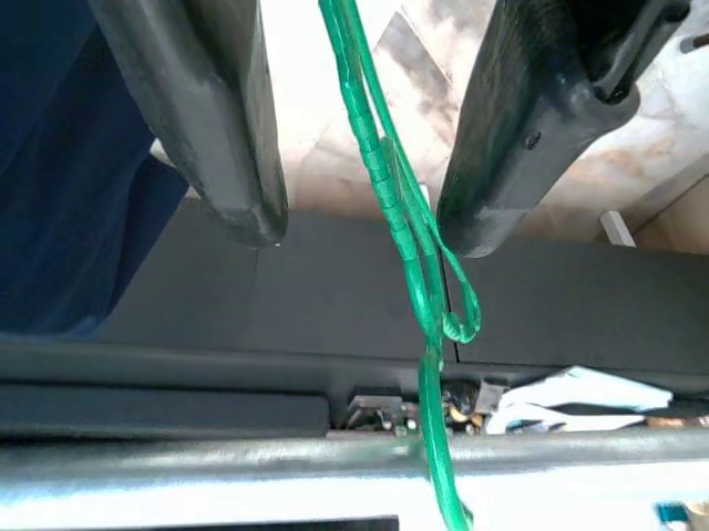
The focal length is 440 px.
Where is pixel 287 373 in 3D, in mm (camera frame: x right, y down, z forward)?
(-117, 175, 762)

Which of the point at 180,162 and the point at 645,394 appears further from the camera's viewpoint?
the point at 645,394

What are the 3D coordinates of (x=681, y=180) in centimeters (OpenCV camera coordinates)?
(85.7, -24.1, 113.8)

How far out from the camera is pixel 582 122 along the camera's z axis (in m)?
0.060

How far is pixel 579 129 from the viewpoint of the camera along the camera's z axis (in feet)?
0.199

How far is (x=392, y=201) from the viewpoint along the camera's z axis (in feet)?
0.295

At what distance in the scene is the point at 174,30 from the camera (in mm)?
62

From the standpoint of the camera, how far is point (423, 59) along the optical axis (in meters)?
0.852

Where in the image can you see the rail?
(199, 457)

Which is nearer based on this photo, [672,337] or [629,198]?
[672,337]

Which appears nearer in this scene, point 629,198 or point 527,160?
point 527,160

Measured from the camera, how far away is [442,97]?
0.924 m

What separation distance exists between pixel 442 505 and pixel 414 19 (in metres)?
0.873

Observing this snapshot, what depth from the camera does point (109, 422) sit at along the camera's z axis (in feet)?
2.563

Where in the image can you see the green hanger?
(382, 183)

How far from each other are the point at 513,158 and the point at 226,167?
0.043 metres

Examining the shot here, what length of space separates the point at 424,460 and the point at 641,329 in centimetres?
97.0

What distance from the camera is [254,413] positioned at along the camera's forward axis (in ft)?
2.700

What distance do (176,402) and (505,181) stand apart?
860 millimetres
